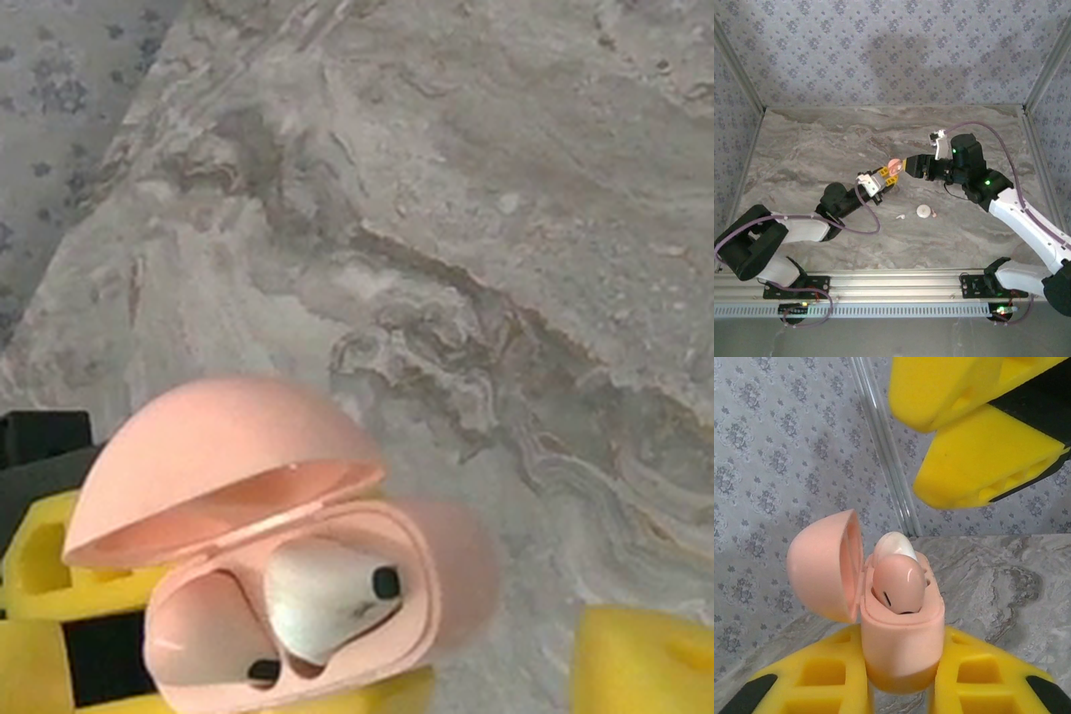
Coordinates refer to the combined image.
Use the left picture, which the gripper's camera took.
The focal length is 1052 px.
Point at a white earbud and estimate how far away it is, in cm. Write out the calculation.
Location: (320, 602)
Opposite edges: (272, 629), (376, 553)
Size in pixels = √((376 - 272)² + (629 - 553)²) = 129 px
Real size ≈ 1.5 cm
Depth = focal length · real size / size in pixels = 1052 · 1.5 / 129 = 12.2 cm
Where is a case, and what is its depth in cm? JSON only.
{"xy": [226, 441], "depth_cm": 12.2}
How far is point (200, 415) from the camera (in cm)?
12.5
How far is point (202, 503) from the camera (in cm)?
12.7
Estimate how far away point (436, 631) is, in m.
0.12
